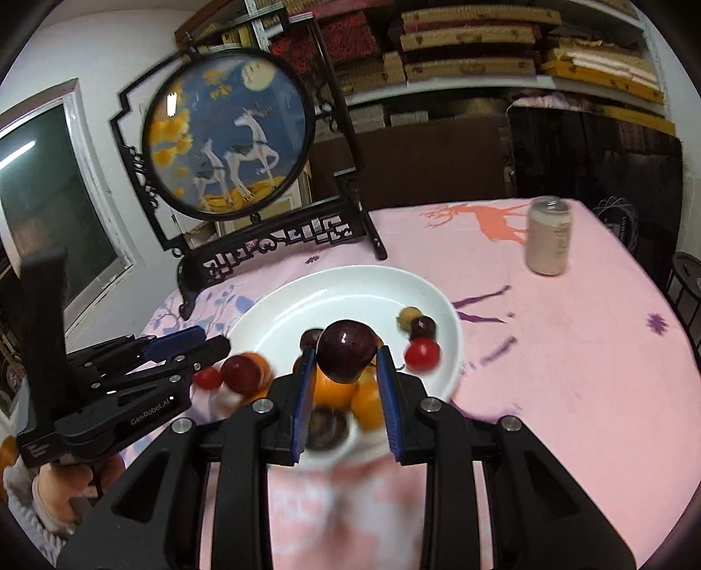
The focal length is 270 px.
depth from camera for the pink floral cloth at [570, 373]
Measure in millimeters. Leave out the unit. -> 172
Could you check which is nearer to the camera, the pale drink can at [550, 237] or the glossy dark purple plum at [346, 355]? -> glossy dark purple plum
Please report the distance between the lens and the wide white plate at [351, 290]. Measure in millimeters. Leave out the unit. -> 344
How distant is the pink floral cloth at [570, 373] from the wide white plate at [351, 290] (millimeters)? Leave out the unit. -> 272
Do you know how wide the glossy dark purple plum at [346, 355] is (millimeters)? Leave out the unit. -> 26
